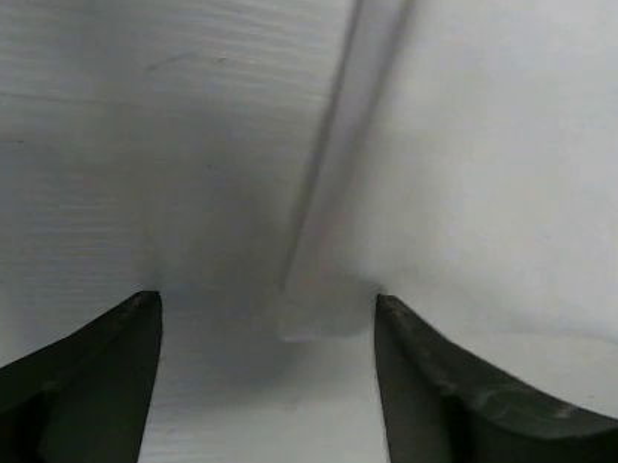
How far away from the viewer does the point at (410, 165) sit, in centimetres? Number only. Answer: 15.0
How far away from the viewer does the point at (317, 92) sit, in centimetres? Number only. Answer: 13.3
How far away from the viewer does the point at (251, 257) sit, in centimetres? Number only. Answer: 15.2
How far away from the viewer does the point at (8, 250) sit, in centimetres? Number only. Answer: 13.2
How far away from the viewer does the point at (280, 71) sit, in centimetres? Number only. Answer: 12.8
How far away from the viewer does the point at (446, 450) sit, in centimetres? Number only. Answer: 7.6
